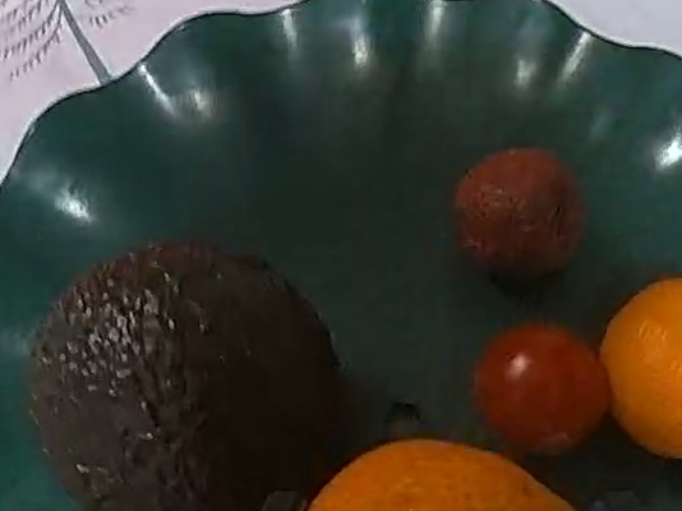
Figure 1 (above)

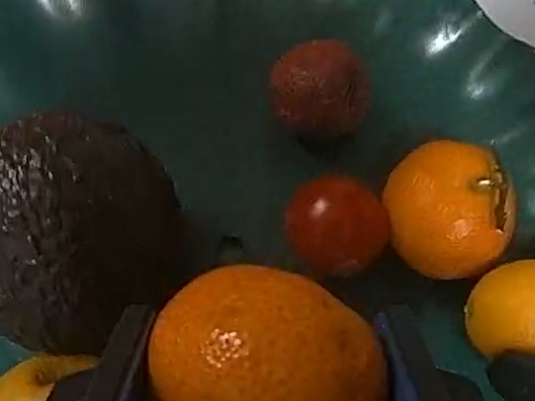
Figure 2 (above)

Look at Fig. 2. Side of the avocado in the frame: left.
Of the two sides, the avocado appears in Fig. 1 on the left.
